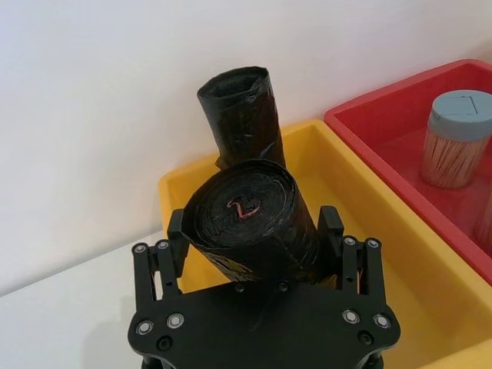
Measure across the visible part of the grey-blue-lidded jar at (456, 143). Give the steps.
Actual span: about 9.1 cm
Edges: (449, 188), (466, 90)
Apparent span = sqrt((466 - 449)^2 + (188 - 90)^2) = 99 px
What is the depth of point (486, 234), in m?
0.240
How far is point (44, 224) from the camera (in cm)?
30.4
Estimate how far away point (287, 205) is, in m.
0.119
